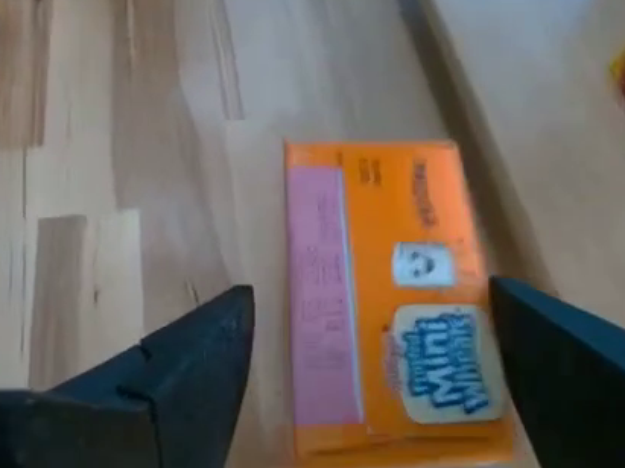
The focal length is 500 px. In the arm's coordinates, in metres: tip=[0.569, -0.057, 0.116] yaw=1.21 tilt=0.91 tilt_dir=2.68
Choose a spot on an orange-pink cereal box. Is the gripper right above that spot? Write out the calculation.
Orange-pink cereal box: at (394, 303)
Where the gripper would land: (373, 294)
Error right in the picture ≈ 0.003 m
Error up in the picture ≈ -0.005 m
Picture right, in the arm's axes = (cos(yaw), sin(yaw)) = (cos(1.21), sin(1.21)) = (0.353, 0.936)
Picture up, in the arm's axes = (-sin(yaw), cos(yaw)) = (-0.936, 0.353)
Move = error right · picture right + error up · picture up = 0.003 · (0.353, 0.936) + (-0.005) · (-0.936, 0.353) = (0.006, 0.001) m
Goal = tip + move = (0.569, -0.057) + (0.006, 0.001) = (0.575, -0.056) m
Length of the move = √(0.006² + 0.001²) = 0.006 m
Lined up (within 0.02 m)? 0.006 < 0.02, so yes
